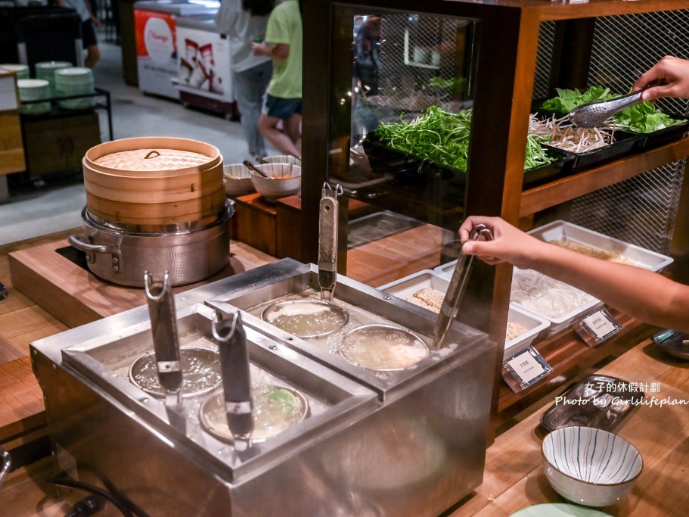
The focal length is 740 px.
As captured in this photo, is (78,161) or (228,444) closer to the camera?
(228,444)

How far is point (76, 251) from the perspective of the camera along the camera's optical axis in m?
2.28

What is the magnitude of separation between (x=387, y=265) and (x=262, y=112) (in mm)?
3314

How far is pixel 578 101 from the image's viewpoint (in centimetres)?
236

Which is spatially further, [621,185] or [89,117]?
[89,117]

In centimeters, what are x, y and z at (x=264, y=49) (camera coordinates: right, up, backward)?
(-54, 139, -494)

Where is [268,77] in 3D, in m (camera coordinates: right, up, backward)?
(-0.60, 1.43, -5.83)

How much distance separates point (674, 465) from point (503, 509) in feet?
1.68

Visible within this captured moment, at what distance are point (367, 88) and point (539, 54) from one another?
3.43 ft

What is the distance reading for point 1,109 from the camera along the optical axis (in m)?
4.56

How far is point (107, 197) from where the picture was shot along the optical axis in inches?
75.2

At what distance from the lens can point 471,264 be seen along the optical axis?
1.45 m

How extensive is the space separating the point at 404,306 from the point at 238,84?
4565 mm

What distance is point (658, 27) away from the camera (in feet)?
8.18

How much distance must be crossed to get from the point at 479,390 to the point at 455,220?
1.32 ft

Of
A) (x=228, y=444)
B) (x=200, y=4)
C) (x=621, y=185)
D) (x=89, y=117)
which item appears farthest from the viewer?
(x=200, y=4)

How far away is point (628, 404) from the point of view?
2.01 meters

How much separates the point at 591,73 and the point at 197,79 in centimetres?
564

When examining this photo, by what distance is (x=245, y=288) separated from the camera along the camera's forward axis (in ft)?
5.55

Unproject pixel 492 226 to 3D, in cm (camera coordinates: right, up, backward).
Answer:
(28, 6, -140)

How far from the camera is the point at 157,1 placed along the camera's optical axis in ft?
27.1

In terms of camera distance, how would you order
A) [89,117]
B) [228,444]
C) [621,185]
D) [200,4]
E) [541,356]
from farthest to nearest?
1. [200,4]
2. [89,117]
3. [621,185]
4. [541,356]
5. [228,444]

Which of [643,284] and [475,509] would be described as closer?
[643,284]
